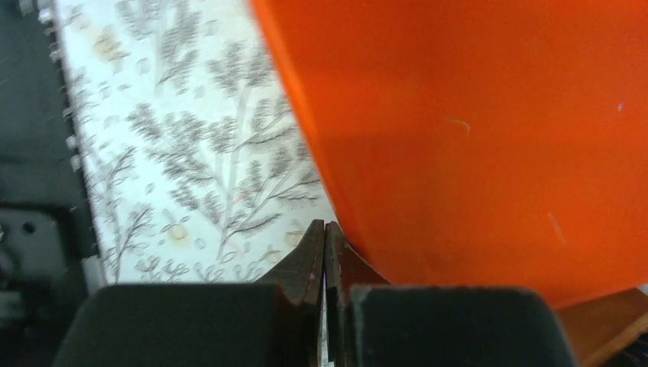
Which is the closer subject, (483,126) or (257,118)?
(483,126)

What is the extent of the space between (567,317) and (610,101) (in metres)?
0.10

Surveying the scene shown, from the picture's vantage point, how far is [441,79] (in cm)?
13.6

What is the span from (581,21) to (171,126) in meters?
0.19

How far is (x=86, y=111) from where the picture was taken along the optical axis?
0.16 meters

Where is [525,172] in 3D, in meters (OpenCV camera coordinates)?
(0.084, -0.006, 0.139)

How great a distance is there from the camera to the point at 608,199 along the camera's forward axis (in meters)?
0.14

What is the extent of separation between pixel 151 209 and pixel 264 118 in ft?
0.27

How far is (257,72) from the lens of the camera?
154mm

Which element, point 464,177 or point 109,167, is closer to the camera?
point 464,177

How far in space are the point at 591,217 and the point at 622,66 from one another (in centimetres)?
6.3

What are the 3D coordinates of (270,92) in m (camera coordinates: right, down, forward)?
(-0.027, -0.045, 0.157)

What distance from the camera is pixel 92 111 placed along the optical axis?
0.524ft

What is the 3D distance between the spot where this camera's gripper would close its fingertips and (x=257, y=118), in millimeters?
63

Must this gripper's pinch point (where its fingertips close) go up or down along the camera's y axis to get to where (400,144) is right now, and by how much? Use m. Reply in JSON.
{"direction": "up", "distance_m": 0.036}

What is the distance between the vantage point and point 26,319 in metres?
0.19

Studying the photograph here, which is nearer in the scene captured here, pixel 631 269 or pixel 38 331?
pixel 631 269

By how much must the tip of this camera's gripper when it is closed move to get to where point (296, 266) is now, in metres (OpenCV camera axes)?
(-0.008, 0.003, -0.058)

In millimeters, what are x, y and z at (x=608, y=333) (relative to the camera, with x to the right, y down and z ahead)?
(130, 68, 151)

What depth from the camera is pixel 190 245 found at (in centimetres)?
18.6

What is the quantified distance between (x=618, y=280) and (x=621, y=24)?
104mm

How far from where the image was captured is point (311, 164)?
17.0cm

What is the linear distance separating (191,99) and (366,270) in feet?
0.40

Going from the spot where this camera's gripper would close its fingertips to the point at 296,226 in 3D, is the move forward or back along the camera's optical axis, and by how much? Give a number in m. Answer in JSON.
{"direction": "forward", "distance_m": 0.033}

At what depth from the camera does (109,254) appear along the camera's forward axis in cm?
18.8
